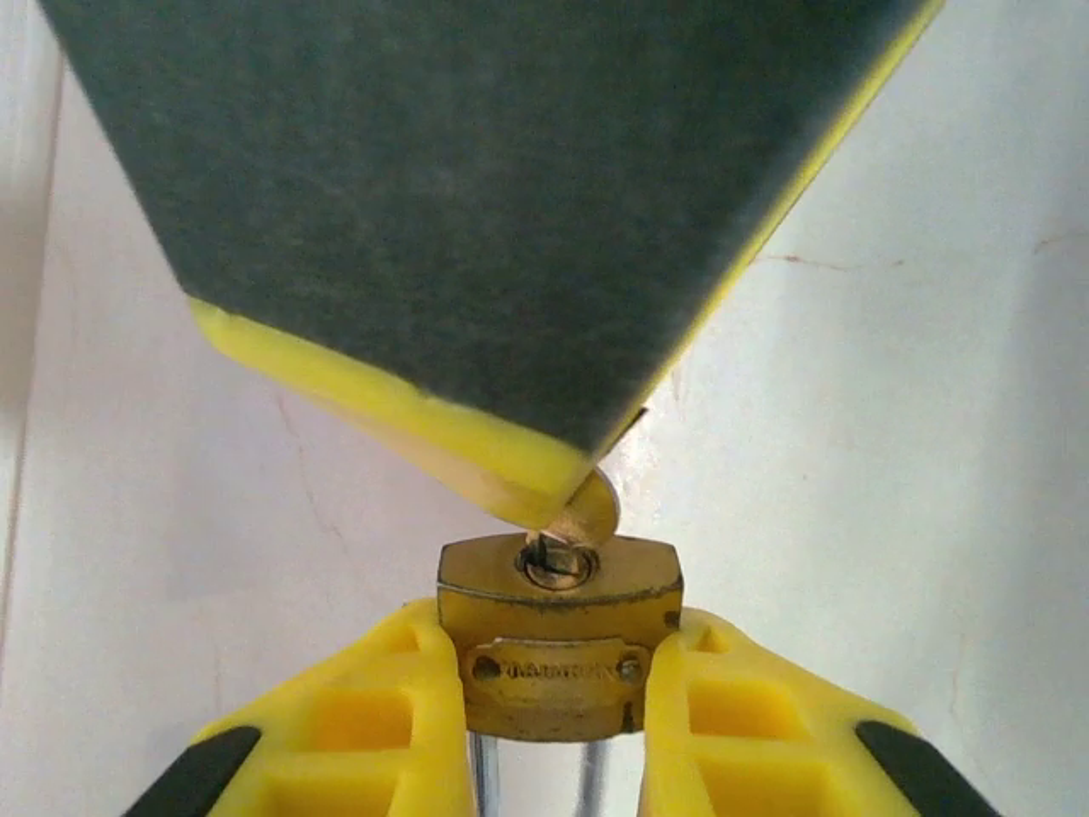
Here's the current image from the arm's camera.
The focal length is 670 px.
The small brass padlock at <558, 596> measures 26 mm across.
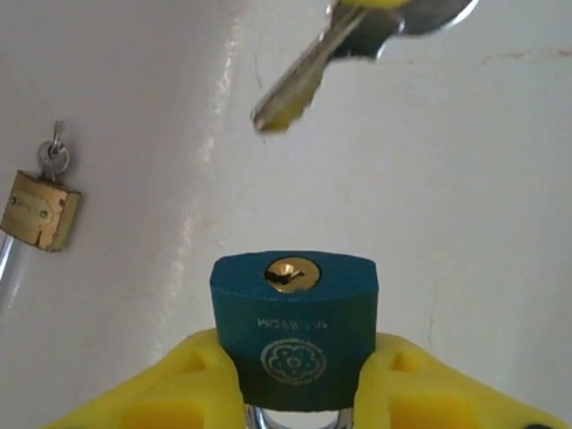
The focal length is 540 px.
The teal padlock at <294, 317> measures 23 mm across.
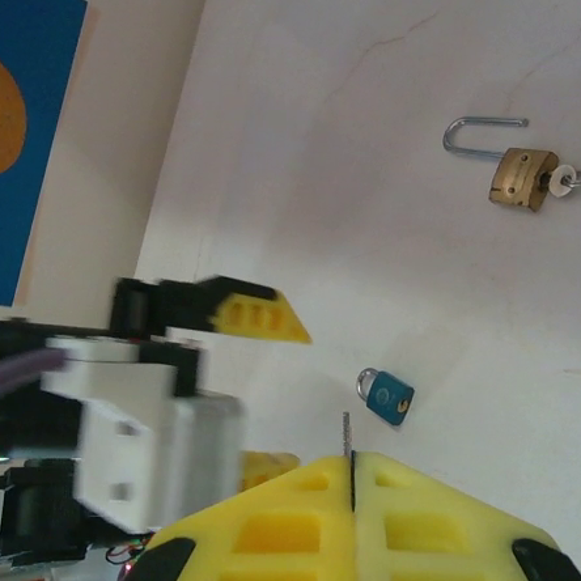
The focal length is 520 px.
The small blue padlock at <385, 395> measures 25 mm across.
